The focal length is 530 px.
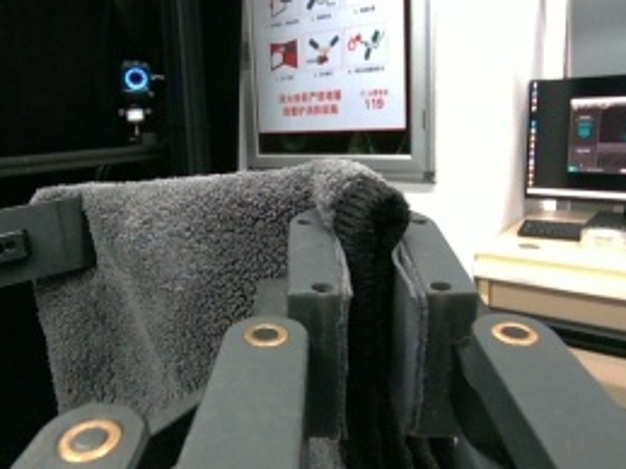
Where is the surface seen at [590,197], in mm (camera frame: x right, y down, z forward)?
(817, -111, 1538)

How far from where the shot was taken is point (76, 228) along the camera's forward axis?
0.180 metres

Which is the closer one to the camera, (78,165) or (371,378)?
(371,378)

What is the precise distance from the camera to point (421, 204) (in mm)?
1395

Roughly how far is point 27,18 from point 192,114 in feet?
1.428

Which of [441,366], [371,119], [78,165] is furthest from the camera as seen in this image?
[371,119]

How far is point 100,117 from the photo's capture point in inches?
52.76

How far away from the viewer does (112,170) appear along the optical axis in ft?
4.591

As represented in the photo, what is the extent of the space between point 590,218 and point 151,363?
65.47 inches

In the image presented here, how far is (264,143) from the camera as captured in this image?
5.323ft

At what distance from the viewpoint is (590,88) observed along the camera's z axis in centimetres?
147.7

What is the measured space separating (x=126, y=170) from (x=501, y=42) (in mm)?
1081

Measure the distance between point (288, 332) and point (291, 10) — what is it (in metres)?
1.534

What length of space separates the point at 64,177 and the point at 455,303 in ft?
4.558

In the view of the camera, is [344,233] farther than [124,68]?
No

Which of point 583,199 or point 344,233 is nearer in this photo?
point 344,233

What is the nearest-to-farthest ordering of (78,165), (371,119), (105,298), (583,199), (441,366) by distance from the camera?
(441,366), (105,298), (78,165), (371,119), (583,199)

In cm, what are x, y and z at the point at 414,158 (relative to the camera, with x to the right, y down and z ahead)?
(26.0, -19.6, 134.6)

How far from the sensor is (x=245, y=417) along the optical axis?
0.055 m

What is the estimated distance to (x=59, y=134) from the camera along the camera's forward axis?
125.9 cm

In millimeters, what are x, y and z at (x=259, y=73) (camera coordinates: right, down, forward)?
(-161, -487, 1573)

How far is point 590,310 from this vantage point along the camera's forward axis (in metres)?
1.183

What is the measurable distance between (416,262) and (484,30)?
142.4 cm
